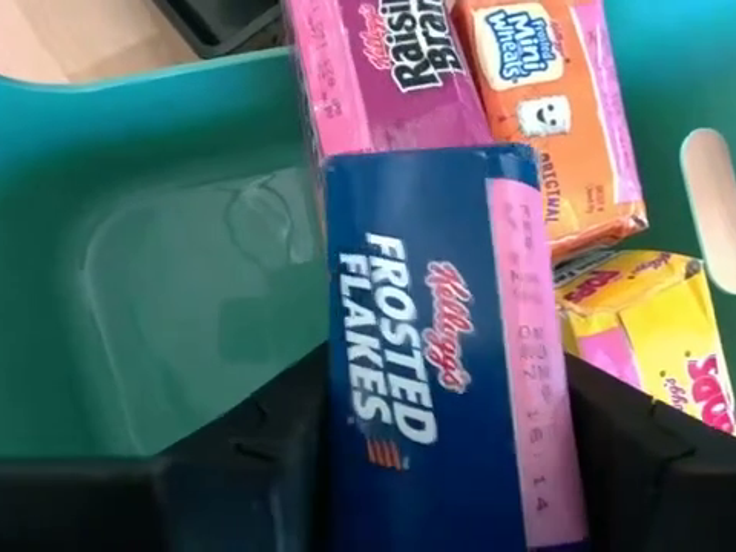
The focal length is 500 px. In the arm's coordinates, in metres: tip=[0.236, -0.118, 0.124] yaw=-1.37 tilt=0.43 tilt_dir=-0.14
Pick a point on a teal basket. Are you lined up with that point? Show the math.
Teal basket: pixel (167, 292)
Going straight down, the gripper lands at: (441, 357)
Offset right in the picture ≈ -0.096 m
Offset up in the picture ≈ 0.014 m
Picture right, in the arm's axes = (cos(yaw), sin(yaw)) = (cos(-1.37), sin(-1.37)) = (0.199, -0.980)
Picture up, in the arm's axes = (-sin(yaw), cos(yaw)) = (0.980, 0.199)
Move = offset right × picture right + offset up × picture up = -0.096 × (0.199, -0.980) + 0.014 × (0.980, 0.199) = (-0.005, 0.097) m
Goal = tip + move = (0.236, -0.118) + (-0.005, 0.097) = (0.231, -0.021) m
Distance to move = √((-0.005)² + 0.097²) = 0.097 m
Lined up (within 0.02 m)? 0.097 ≥ 0.02, so no
